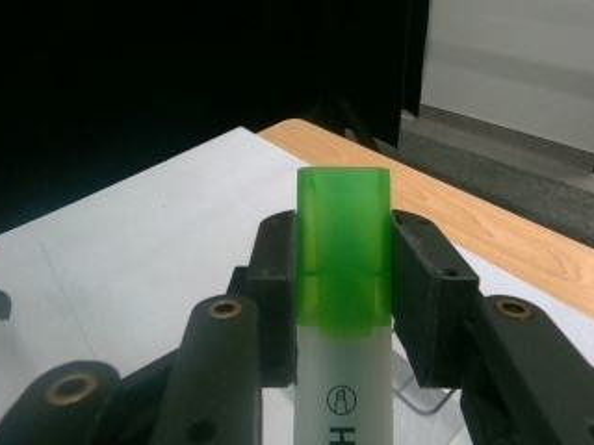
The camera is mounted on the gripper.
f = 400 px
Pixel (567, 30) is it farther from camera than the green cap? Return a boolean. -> True
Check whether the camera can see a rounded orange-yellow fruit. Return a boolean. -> False
